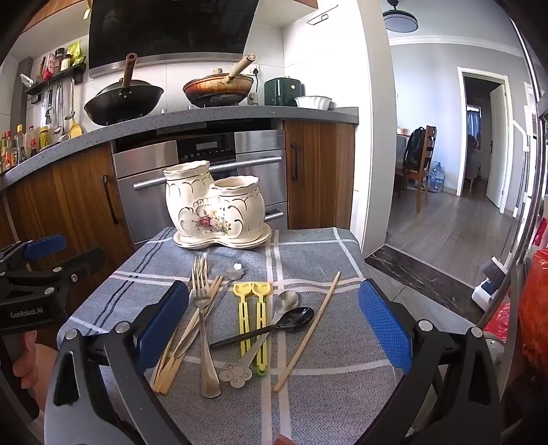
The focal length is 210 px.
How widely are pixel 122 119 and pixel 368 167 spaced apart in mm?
1121

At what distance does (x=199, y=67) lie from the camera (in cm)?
91.2

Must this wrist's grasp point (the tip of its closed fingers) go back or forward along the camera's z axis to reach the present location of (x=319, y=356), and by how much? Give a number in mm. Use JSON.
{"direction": "forward", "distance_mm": 44}

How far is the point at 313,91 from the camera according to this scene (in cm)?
105.8

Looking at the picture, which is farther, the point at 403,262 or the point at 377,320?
the point at 403,262

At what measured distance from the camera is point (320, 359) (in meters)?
0.171

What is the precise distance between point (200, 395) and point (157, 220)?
56.9 cm

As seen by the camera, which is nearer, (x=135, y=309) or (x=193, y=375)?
(x=193, y=375)

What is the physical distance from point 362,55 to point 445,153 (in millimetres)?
2685

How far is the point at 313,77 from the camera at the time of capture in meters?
1.009

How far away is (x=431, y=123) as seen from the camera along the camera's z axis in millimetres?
2238

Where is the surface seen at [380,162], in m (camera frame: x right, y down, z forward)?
(0.563, -0.320, 0.948)

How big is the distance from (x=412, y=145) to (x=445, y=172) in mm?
1509

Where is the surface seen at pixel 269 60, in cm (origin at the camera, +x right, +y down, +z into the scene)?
(-1.0, -110.0, 109.7)

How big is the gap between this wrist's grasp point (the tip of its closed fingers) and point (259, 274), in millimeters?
179

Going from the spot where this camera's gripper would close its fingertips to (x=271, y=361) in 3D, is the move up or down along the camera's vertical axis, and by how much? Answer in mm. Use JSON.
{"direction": "down", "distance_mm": 96}

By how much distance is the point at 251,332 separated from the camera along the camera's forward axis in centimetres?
19.9

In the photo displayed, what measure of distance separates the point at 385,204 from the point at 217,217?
3.560ft

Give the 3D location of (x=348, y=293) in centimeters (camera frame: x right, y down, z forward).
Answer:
(10.0, 8.9, 25.1)

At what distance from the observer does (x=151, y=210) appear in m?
0.573

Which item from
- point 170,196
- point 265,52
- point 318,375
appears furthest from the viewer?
point 265,52

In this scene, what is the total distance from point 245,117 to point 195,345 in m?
0.630

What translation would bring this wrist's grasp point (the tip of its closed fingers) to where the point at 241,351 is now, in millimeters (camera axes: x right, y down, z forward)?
(-31, 90, 54)

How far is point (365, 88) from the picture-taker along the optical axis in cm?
77.3

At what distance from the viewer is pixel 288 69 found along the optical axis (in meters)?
1.152

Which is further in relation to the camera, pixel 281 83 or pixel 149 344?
pixel 281 83

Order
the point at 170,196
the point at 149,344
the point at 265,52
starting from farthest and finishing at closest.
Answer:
1. the point at 265,52
2. the point at 170,196
3. the point at 149,344
